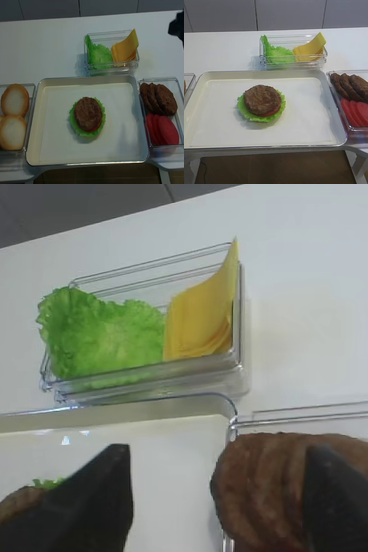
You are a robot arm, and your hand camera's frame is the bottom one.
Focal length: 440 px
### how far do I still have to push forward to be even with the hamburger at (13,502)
21.6 centimetres

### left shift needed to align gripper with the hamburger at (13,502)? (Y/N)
Y

